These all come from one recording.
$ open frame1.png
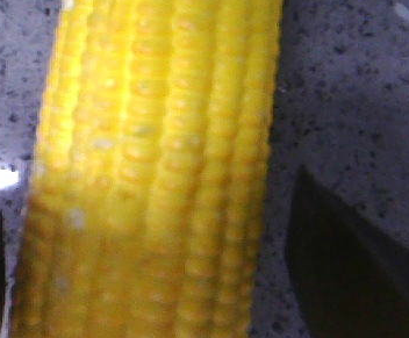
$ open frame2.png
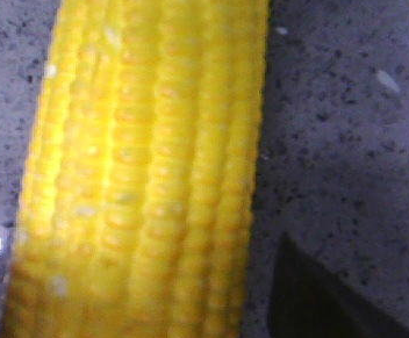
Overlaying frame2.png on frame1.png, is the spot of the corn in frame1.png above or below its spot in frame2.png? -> above
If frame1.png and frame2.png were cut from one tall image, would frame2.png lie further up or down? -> up
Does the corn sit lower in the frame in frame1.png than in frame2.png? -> no
